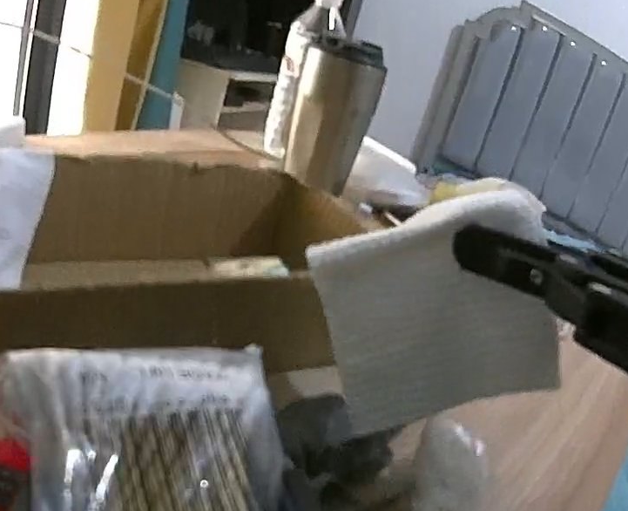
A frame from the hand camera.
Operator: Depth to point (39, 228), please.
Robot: 27.8 cm
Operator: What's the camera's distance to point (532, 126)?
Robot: 217.7 cm
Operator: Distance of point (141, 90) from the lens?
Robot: 113.5 cm
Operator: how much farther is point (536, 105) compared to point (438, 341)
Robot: 192.2 cm
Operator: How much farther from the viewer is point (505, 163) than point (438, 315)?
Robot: 203.5 cm
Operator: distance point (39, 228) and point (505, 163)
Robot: 225.9 cm
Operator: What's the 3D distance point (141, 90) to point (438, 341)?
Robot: 109.2 cm
